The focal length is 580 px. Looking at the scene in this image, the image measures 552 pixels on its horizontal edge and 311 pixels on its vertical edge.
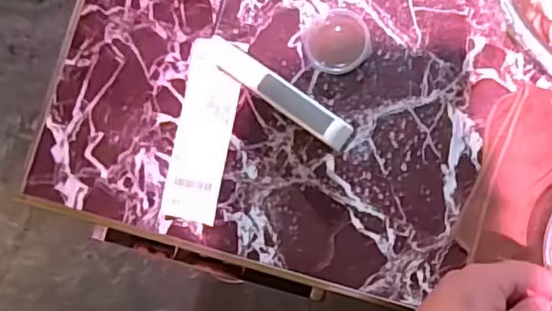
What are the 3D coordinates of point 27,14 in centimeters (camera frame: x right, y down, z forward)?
(-61.2, -35.4, 160.2)

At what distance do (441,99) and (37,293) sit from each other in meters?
1.293

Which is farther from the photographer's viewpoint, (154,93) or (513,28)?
(154,93)

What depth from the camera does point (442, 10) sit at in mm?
568

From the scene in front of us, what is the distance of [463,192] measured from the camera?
0.537 meters

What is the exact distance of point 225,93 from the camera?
611 mm

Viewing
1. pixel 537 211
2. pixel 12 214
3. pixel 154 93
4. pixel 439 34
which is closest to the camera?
pixel 537 211

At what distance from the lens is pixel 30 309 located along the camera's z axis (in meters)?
1.548

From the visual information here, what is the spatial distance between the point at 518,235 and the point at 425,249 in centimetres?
9.0

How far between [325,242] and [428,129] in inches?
5.93

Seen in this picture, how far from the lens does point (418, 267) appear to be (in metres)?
0.540

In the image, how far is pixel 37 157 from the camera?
656mm

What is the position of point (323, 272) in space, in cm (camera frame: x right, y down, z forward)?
(4.7, 11.4, 56.2)

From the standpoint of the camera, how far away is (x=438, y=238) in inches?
21.15

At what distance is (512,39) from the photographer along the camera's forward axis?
21.39 inches

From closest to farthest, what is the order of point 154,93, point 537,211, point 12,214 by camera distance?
point 537,211 → point 154,93 → point 12,214

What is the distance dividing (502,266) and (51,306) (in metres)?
1.396

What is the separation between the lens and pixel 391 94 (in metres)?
0.571

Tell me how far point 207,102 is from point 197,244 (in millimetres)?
145

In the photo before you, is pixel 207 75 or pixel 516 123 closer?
pixel 516 123

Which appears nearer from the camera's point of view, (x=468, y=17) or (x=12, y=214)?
(x=468, y=17)

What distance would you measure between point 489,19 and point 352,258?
0.273 metres

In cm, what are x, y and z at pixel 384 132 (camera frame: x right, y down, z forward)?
(10.8, -2.3, 56.6)
